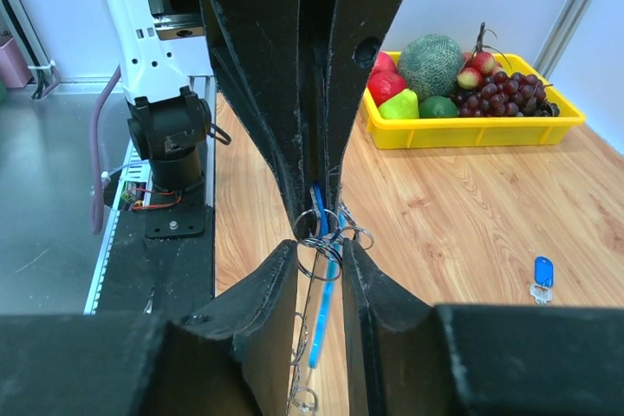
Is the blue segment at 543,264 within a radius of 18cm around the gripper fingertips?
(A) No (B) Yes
(A)
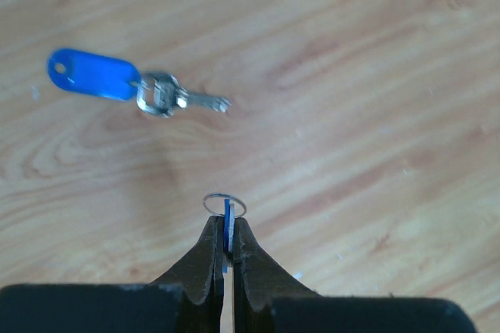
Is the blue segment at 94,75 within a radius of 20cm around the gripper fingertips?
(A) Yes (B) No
(A)
